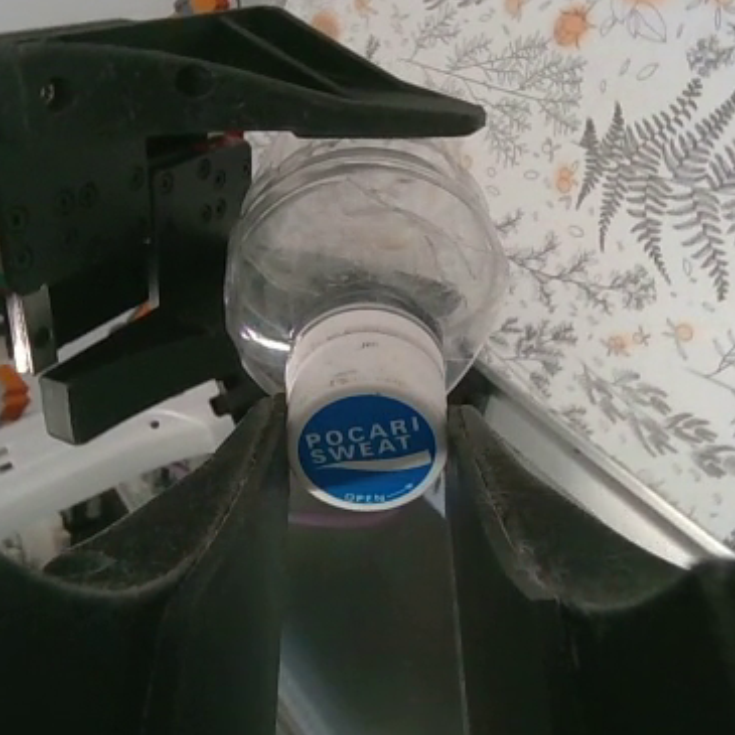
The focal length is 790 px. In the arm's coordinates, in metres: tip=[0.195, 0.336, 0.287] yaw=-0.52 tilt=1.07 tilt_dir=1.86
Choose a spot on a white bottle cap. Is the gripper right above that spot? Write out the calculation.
White bottle cap: at (365, 367)
Spot straight below the gripper: (371, 414)
Error right in the image ≈ 0.004 m
Error up in the image ≈ 0.011 m
Image right, in the arm's axes = (cos(yaw), sin(yaw)) = (cos(-0.52), sin(-0.52)) = (0.868, -0.497)
Image up, in the arm's axes = (-sin(yaw), cos(yaw)) = (0.497, 0.868)
Move = error right × image right + error up × image up = 0.004 × (0.868, -0.497) + 0.011 × (0.497, 0.868) = (0.009, 0.008) m
New position = tip + move = (0.195, 0.336) + (0.009, 0.008) = (0.204, 0.344) m
Distance to move = √(0.009² + 0.008²) = 0.012 m
Lined up (within 0.02 m)? 0.012 < 0.02, so yes
